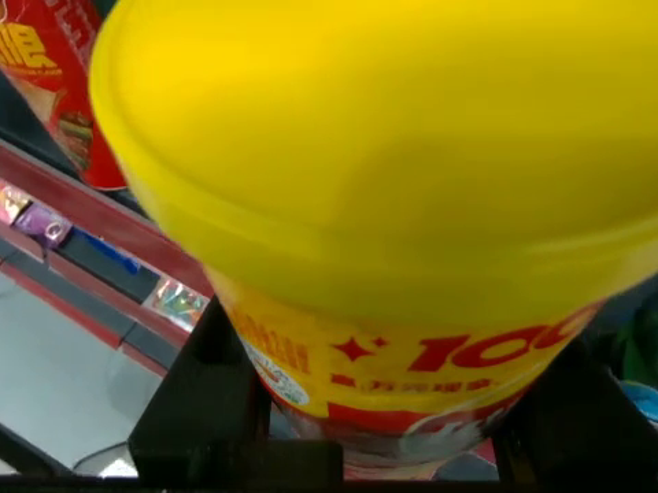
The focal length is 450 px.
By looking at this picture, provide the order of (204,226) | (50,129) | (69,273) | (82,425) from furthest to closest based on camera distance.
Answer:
(82,425)
(69,273)
(50,129)
(204,226)

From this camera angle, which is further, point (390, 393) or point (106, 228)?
point (106, 228)

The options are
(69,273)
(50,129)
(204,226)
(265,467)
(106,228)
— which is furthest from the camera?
(69,273)

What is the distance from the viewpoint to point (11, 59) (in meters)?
0.240

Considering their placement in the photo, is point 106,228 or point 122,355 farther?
point 122,355

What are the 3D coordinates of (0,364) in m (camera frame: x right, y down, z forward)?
(-0.879, 0.318, 1.210)

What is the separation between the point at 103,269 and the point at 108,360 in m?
0.516

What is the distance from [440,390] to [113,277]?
807 millimetres

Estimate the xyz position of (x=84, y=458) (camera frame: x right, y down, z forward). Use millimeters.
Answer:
(-595, 516, 1099)

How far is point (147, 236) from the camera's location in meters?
0.341

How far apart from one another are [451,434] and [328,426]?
0.021 meters

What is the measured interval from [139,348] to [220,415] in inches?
46.17

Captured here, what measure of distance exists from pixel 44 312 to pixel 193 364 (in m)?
1.407

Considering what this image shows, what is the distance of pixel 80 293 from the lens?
120.1 centimetres

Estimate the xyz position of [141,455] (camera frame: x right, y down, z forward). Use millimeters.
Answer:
(-29, 32, 69)

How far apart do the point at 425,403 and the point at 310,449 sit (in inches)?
0.79

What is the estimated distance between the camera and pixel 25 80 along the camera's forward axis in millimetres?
251

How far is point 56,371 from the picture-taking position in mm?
1186

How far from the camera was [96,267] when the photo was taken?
77.9 centimetres

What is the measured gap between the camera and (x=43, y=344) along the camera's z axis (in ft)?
4.003

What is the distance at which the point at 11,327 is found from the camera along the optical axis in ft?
4.094

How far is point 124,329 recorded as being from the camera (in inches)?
45.20
